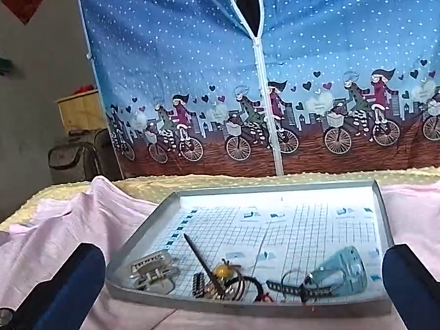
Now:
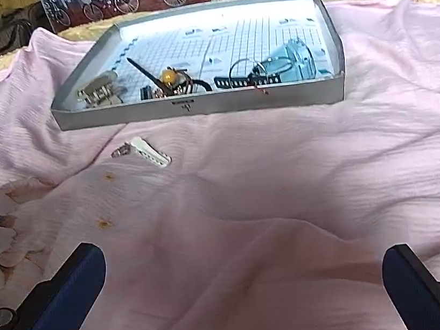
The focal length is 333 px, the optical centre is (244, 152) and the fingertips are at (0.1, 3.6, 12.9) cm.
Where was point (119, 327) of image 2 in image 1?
out of view
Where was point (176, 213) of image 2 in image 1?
out of view
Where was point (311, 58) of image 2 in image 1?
[362, 271]
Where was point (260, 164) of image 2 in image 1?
out of view
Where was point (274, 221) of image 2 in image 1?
out of view
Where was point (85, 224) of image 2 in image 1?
out of view
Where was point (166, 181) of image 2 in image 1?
out of view
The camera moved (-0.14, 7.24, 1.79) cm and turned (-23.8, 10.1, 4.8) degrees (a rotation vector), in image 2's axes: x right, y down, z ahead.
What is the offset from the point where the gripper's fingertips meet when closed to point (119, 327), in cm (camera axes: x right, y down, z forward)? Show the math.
Same point in image 1: out of view, so can't triangulate
Depth by eye ≈ 16.2 cm
Right of the camera ≈ -7.2 cm
Down from the camera ≈ 10.0 cm
Offset = (right, down, depth) − fingertips = (-7.2, 10.0, 16.2) − (0.1, 3.6, 12.9) = (-7.3, 6.4, 3.3) cm
Would the fingertips close on that exact spot? no
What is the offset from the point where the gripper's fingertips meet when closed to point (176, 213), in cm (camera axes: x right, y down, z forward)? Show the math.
Same point in image 1: out of view, so can't triangulate
Depth by eye ≈ 22.8 cm
Right of the camera ≈ -4.8 cm
Down from the camera ≈ 4.3 cm
Offset = (right, down, depth) − fingertips = (-4.8, 4.3, 22.8) − (0.1, 3.6, 12.9) = (-4.9, 0.7, 9.9) cm
Would the fingertips close on that exact spot? no
